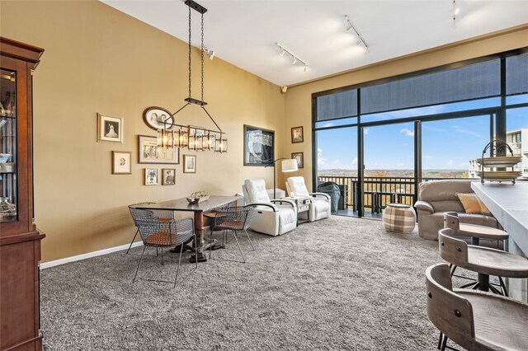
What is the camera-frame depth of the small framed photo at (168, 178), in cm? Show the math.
Edge pixels: (168, 168), (168, 185)
Real size across the line of sight ≈ 30.2 cm
Size in the image = 185 − 168 = 17 px
Focal length ≈ 240 px
Depth = focal length × real size / size in the image = 240 × 30.2 / 17 = 426.4 cm
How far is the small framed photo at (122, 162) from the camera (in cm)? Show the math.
Edge pixels: (121, 151), (121, 174)
Real size across the line of sight ≈ 35.2 cm
Size in the image = 174 − 151 = 23 px
Depth = focal length × real size / size in the image = 240 × 35.2 / 23 = 367.3 cm
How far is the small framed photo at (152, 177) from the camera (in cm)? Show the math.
Edge pixels: (151, 168), (151, 185)
Real size across the line of sight ≈ 28.6 cm
Size in the image = 185 − 168 = 17 px
Depth = focal length × real size / size in the image = 240 × 28.6 / 17 = 403.8 cm
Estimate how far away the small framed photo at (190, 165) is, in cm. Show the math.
Edge pixels: (189, 154), (189, 173)
Real size across the line of sight ≈ 34.9 cm
Size in the image = 173 − 154 = 19 px
Depth = focal length × real size / size in the image = 240 × 34.9 / 19 = 440.8 cm
